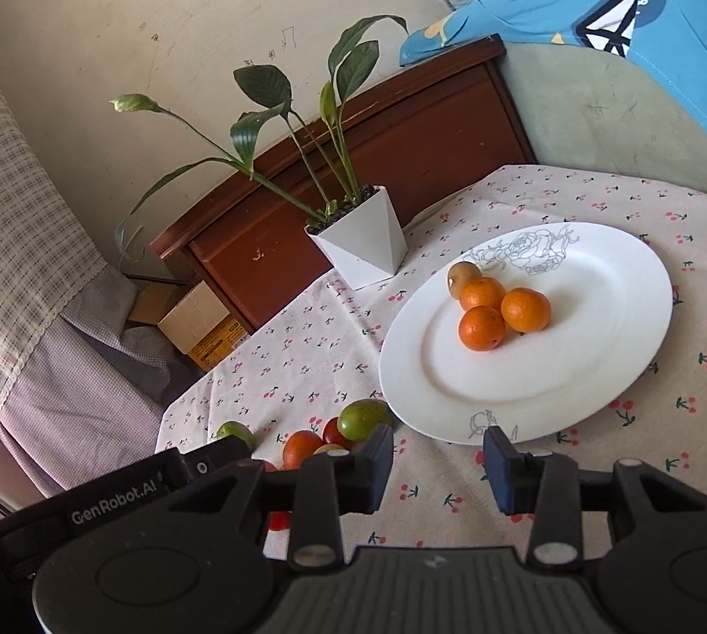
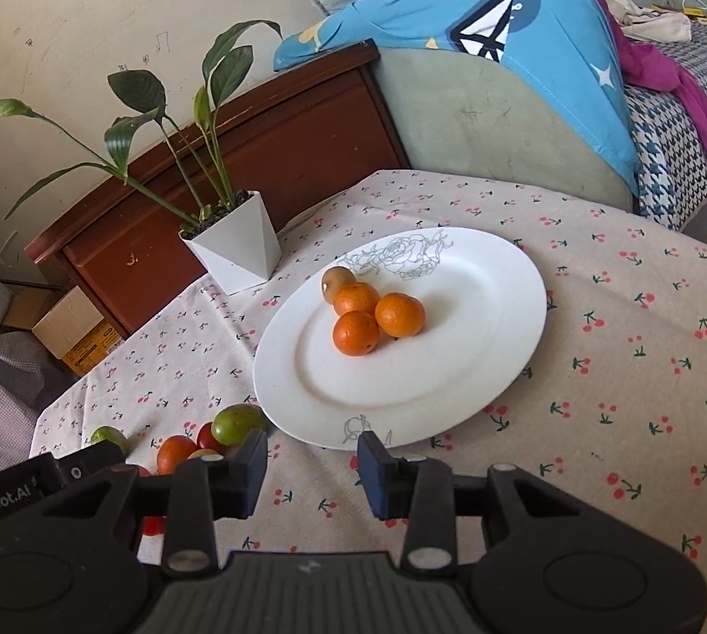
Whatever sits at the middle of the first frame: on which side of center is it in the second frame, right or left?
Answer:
left
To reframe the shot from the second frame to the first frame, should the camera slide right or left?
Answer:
left
